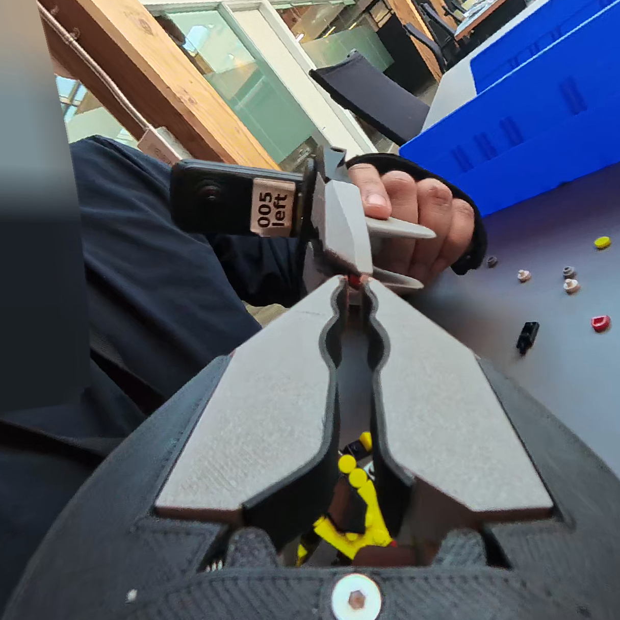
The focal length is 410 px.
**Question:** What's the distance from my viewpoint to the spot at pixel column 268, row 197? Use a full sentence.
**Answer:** From the viewpoint of this photo, the spot at pixel column 268, row 197 is 28.6 centimeters away.

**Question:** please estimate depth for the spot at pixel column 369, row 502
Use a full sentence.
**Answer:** From where the picture was taken, the spot at pixel column 369, row 502 is about 17.3 centimeters away.

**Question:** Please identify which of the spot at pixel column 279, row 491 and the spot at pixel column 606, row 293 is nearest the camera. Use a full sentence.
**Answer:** Comparing the spot at pixel column 279, row 491 and the spot at pixel column 606, row 293, the smaller distance from the camera belongs to the spot at pixel column 279, row 491.

